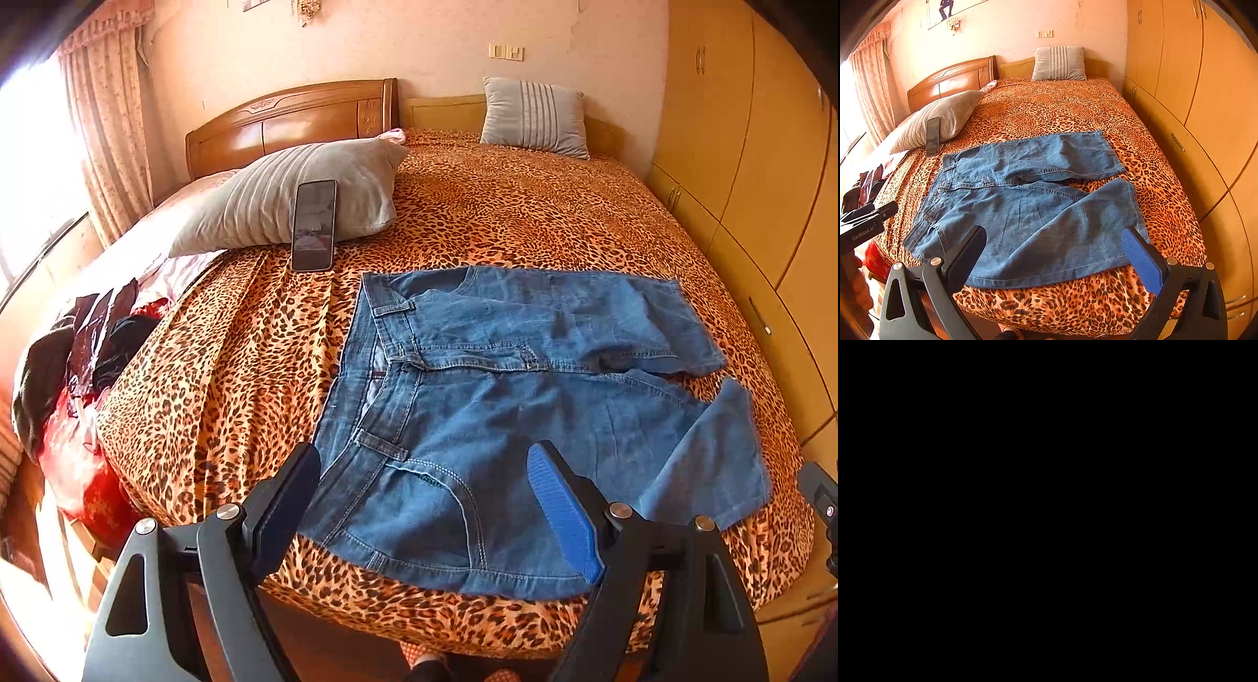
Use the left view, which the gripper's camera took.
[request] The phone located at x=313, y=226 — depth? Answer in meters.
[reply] ~0.530 m
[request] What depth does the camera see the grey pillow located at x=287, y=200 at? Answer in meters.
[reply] ~0.532 m
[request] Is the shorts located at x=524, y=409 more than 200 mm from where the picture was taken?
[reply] Yes
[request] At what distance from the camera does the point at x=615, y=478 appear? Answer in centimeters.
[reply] ~27.3 cm
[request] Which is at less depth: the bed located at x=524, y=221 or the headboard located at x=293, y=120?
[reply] The bed
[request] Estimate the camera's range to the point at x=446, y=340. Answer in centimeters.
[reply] ~40.2 cm
